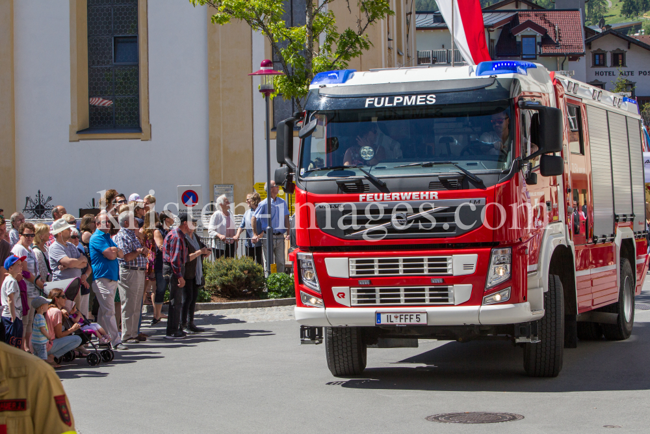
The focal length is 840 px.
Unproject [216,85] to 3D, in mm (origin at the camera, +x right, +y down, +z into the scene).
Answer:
(-3264, -3960, 25281)

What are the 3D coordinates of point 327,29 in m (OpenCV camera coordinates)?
(0.05, -3.88, 17.36)

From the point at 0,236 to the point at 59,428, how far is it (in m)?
8.89

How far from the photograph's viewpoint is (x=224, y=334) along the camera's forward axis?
12617 millimetres

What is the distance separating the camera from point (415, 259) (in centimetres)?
773

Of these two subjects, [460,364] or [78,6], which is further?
[78,6]

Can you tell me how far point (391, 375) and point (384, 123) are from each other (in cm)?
269

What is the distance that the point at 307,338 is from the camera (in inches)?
329

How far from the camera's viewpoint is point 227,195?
82.8 ft

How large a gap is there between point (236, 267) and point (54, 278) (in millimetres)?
5512

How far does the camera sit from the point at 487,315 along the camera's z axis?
24.9 ft

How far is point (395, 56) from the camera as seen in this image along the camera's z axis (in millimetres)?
33188

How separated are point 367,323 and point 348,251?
2.31ft

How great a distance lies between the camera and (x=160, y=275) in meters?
13.0

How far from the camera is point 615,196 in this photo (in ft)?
36.1

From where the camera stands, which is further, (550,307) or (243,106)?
(243,106)

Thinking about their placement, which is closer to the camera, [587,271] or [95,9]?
[587,271]

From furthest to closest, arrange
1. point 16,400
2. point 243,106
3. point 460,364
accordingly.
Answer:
point 243,106
point 460,364
point 16,400

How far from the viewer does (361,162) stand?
8.03 m

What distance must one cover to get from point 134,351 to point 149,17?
16.4 metres

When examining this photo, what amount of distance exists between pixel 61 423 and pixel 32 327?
7.38 m

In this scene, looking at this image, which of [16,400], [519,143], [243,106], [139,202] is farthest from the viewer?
[243,106]

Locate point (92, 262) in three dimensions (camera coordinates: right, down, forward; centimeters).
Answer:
(-304, 59, 1095)
